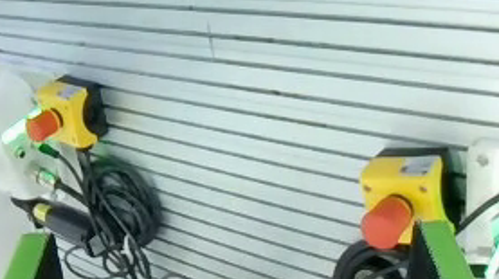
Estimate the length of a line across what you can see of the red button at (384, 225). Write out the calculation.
Real span ≈ 5.0 cm
Endpoints: (368, 242), (407, 202)
Span in pixels = √((407 − 368)² + (242 − 202)²) = 56 px
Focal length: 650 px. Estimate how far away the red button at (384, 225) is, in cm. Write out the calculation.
Distance = focal length × real span / span in pixels = 650 × 5.0 / 56 = 58.0 cm
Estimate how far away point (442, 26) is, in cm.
55.0
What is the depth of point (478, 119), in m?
0.562
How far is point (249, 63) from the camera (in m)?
0.702
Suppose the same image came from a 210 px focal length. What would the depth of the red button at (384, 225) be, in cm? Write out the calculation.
Distance = focal length × real span / span in pixels = 210 × 5.0 / 56 = 18.8 cm
